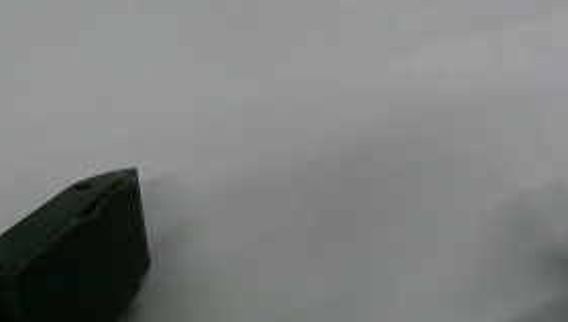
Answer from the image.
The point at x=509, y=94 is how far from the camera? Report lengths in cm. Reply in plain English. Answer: The camera is 11.7 cm from the point at x=509, y=94.
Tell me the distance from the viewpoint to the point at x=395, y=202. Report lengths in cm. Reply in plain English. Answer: Roughly 10.6 cm from the viewpoint.
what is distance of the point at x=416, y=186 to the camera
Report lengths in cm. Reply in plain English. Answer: Somewhere near 10.7 cm.
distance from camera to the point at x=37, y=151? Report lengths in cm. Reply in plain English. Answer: I'd estimate 12.0 cm.
